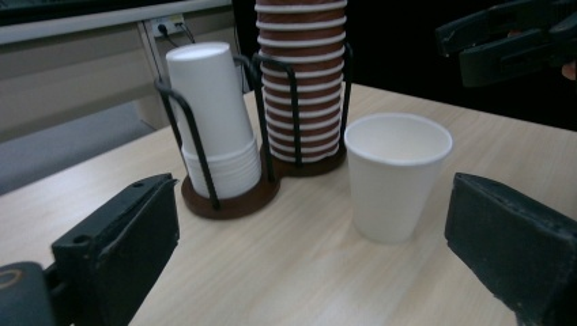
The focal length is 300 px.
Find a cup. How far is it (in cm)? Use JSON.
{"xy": [398, 143], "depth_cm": 24.9}
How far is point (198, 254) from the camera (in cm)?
25.3
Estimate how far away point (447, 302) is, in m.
0.20
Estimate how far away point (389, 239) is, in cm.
24.6
